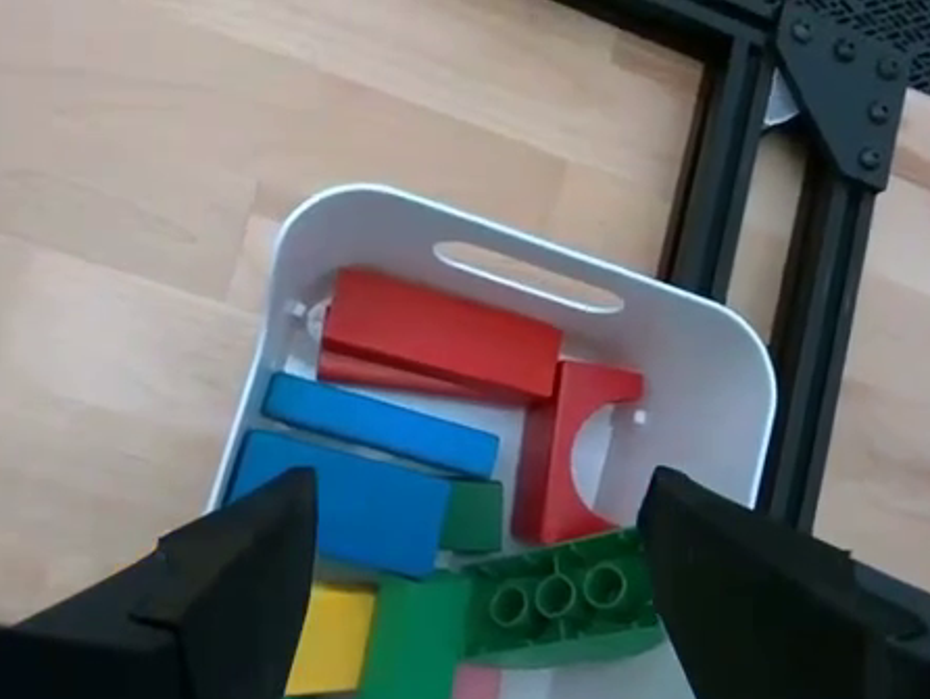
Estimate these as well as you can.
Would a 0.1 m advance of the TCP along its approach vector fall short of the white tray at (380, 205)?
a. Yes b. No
b.
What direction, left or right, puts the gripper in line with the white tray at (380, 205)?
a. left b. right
a.
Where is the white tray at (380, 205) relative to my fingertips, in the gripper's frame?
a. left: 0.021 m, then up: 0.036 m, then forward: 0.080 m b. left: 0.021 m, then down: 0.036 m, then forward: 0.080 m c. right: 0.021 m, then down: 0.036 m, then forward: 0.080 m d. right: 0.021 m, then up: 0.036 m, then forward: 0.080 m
a.
